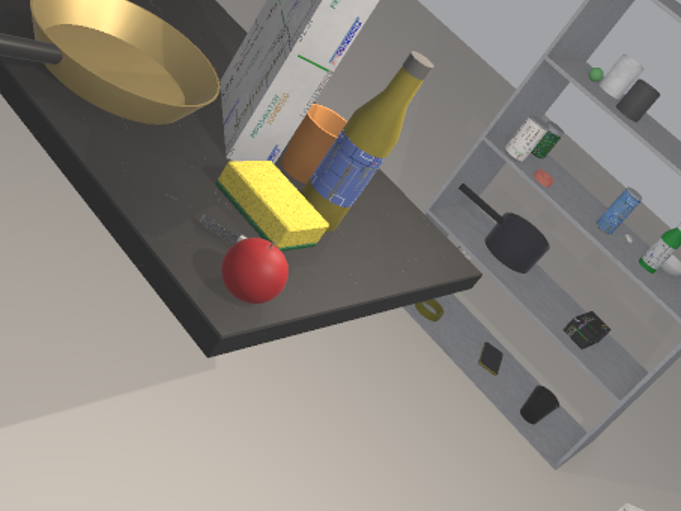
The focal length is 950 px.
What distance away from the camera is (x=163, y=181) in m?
1.02

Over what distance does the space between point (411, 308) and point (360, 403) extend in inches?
22.23

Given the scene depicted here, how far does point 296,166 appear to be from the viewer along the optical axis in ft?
3.89

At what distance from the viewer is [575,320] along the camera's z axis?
105.34 inches

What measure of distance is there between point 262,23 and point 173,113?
0.20 m

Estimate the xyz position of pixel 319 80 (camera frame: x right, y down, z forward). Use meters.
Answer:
(-0.024, -0.201, 1.090)

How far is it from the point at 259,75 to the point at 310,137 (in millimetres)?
96

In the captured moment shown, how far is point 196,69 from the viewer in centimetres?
120.5

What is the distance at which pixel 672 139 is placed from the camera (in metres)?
2.65

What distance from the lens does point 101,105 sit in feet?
3.47

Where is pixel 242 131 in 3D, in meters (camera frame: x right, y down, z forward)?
(-0.115, -0.146, 1.116)

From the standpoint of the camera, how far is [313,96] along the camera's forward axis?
43.37 inches

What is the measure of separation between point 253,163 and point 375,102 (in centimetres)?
15.4

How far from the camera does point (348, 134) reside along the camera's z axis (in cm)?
107.7

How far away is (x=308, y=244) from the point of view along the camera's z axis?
1077mm

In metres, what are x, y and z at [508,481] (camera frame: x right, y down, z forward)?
(0.444, 0.598, 2.522)

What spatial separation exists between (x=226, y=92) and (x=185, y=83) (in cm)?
6.2
